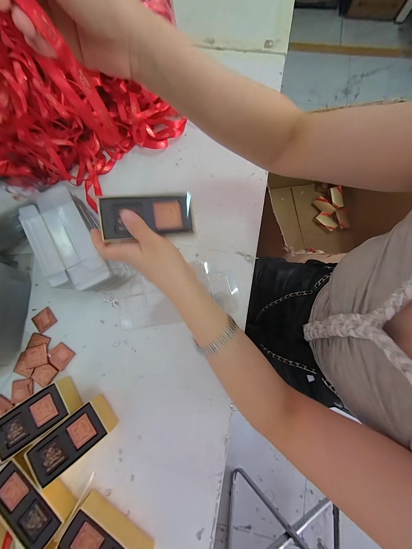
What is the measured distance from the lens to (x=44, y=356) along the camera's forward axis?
0.329 m

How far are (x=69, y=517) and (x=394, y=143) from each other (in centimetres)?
59.7

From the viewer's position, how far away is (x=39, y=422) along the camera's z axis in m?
0.284

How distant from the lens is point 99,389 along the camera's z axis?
317 mm

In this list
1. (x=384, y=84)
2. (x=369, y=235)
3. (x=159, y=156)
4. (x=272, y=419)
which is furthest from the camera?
(x=384, y=84)

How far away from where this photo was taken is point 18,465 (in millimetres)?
275

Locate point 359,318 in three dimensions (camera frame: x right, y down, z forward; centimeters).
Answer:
(17.0, 4.8, 21.8)

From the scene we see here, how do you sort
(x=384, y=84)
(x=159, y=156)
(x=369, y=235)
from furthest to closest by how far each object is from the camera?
(x=384, y=84)
(x=369, y=235)
(x=159, y=156)

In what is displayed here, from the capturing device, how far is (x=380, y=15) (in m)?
1.338

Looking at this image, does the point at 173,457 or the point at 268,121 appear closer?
the point at 268,121

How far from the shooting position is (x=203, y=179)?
394 millimetres

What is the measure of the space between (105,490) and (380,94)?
2.190 m

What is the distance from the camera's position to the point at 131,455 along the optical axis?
0.298m

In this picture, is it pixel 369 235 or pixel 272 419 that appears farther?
pixel 369 235

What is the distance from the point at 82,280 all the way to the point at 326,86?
1.855m

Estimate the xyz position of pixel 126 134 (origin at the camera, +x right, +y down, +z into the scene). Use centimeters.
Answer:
(-16.3, -29.0, 40.6)

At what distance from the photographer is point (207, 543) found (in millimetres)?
270

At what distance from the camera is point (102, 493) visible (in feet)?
0.947

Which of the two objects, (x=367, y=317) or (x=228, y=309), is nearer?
(x=367, y=317)

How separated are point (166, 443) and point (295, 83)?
6.189ft

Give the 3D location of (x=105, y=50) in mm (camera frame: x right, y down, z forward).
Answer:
(-95, -212, 186)

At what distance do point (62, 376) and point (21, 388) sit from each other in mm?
70

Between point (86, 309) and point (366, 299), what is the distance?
415mm
